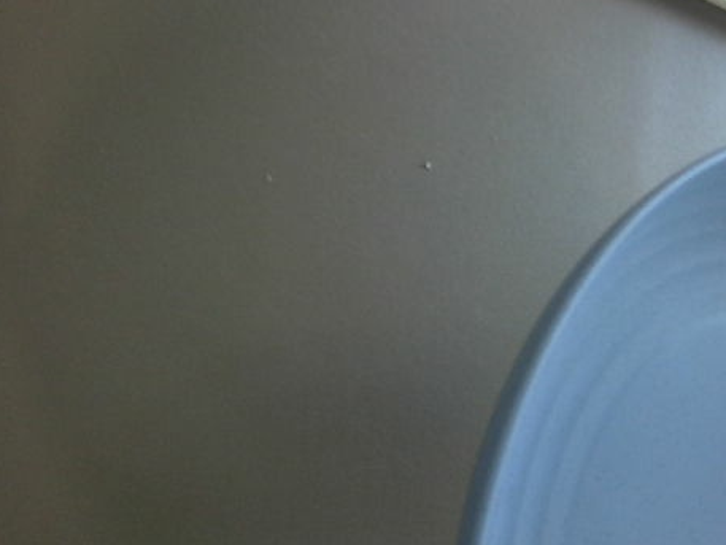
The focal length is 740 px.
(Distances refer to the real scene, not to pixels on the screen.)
distance from point 312,148 to point 464,48 is roughly 0.08m
The camera sees point 614,331 at a depth of 0.19m.
Straight-line distance, point 108,193 to point 631,100: 0.24m.
The estimated distance from point 614,331 to point 493,67 is 0.16m.
Point 631,100 has a depth from the camera of 0.34m.
Depth-wise, point 464,48 exceeds point 108,193 by 0.06m.
Point 312,493 is at a depth of 0.27m.
The distance between the camera and point 312,148 comes out to 0.27m.
